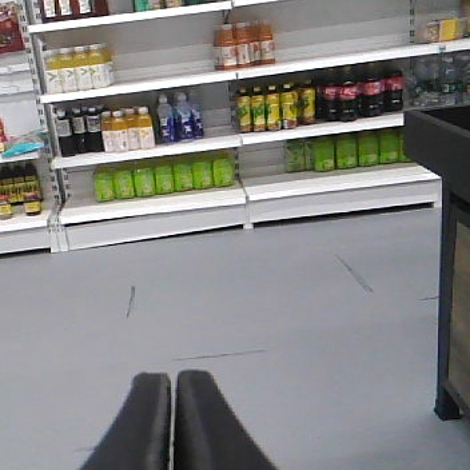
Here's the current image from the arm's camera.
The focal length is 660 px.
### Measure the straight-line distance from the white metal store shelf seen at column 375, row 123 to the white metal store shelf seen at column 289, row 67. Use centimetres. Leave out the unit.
47.2

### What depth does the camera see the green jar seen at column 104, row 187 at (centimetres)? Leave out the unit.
320.0

